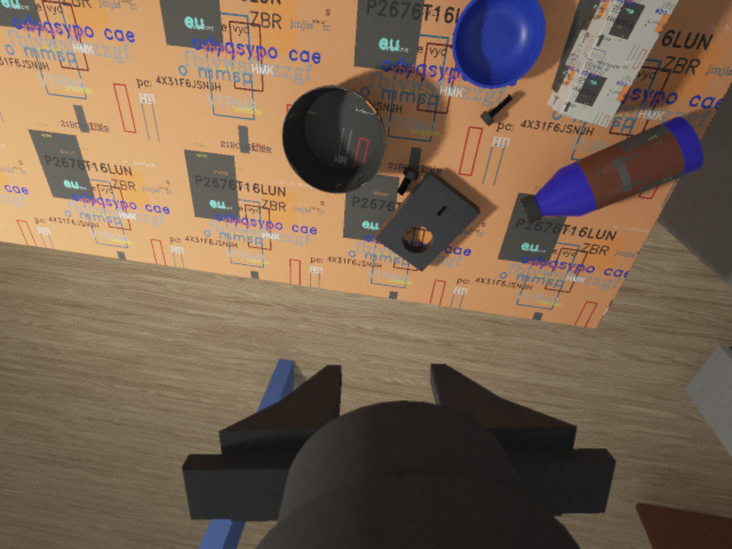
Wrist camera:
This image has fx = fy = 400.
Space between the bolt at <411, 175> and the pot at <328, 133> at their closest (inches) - 1.4 inches
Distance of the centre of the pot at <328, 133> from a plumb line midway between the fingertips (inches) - 3.2 inches
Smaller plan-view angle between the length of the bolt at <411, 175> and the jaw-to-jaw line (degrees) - 65°
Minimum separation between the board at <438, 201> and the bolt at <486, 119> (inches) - 2.9 inches
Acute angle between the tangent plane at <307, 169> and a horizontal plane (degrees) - 80°
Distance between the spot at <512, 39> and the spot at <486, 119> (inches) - 2.9 inches
